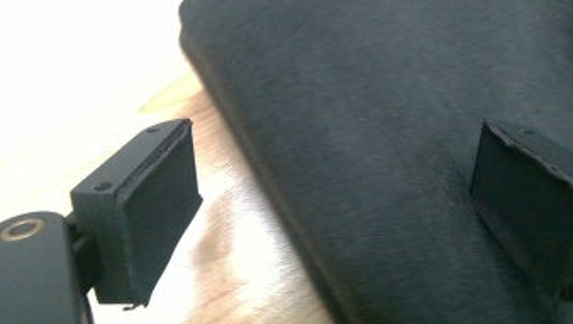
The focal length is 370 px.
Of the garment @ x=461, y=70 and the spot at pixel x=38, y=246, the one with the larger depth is the garment @ x=461, y=70.
